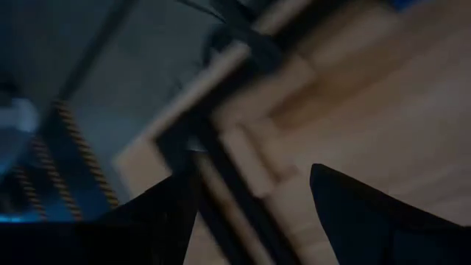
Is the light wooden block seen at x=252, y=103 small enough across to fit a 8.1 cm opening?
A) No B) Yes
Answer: B
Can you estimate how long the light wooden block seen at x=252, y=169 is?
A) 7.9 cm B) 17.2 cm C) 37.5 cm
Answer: A
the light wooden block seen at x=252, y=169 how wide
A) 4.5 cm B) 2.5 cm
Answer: B
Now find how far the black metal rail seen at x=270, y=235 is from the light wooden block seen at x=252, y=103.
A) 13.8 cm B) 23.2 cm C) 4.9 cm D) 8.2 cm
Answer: A
